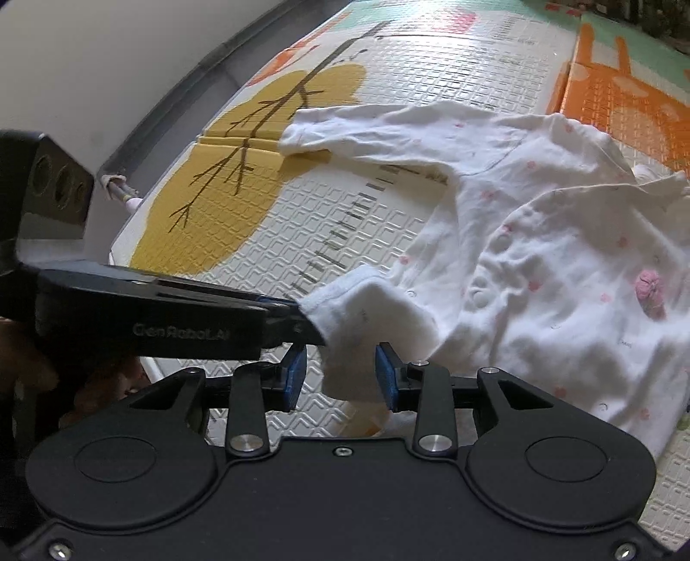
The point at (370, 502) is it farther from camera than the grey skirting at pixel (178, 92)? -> No
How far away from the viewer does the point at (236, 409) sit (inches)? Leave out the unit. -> 2.7
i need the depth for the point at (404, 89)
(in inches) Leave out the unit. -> 12.8
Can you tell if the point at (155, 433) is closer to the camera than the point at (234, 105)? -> Yes
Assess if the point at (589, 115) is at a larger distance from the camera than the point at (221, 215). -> No
